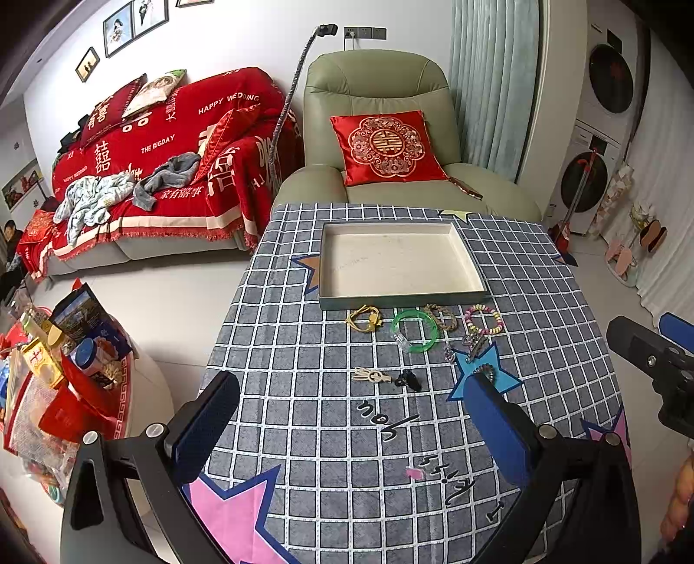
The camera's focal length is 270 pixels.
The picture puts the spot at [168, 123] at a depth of 113 centimetres.
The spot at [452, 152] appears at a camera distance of 114 centimetres.
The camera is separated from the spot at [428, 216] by 63 centimetres.
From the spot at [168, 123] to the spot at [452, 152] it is 170 centimetres.
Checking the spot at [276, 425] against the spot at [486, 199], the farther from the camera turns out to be the spot at [486, 199].
